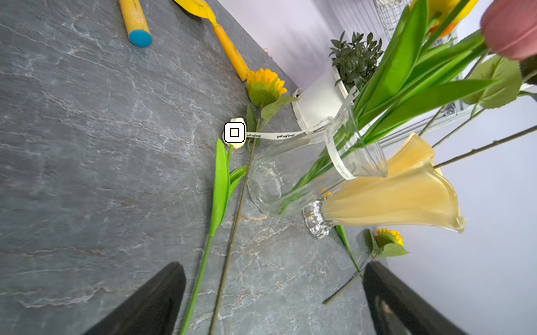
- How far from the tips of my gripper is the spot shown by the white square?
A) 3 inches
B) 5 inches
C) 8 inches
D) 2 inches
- C) 8 inches
